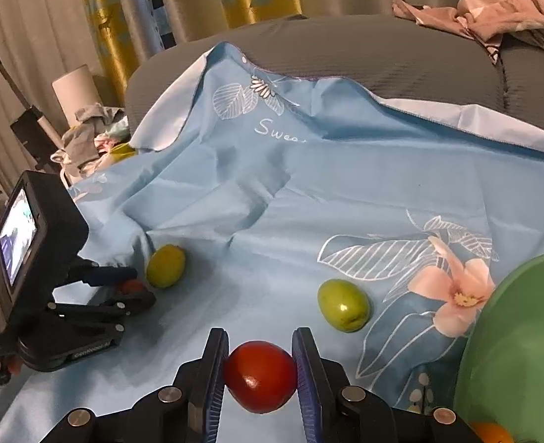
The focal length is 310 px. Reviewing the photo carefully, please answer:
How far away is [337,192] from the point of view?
347 mm

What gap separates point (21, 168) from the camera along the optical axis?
1.50 meters

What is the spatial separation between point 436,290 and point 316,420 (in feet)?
0.53

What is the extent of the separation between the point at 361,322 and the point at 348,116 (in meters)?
0.34

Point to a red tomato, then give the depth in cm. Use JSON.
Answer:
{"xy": [260, 376], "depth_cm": 9.7}

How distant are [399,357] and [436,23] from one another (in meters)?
0.51

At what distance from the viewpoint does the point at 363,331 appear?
20.7 cm

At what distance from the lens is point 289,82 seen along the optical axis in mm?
433

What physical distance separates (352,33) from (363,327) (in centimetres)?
46.6

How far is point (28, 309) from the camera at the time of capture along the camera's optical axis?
0.423 ft

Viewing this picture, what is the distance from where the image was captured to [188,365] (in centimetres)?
9.0

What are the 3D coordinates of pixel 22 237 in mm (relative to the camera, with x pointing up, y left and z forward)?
(-4, 143, 133)

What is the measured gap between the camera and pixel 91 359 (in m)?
0.23

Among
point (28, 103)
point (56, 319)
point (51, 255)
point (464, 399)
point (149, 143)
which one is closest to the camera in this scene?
point (464, 399)

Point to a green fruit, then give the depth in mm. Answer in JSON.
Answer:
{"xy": [343, 304], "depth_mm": 204}

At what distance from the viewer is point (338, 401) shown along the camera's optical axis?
0.07m

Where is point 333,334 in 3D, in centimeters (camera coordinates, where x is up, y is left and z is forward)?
(-8.3, -4.7, 21.2)

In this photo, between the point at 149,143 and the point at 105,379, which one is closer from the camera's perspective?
the point at 105,379

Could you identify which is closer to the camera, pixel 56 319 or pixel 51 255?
pixel 51 255
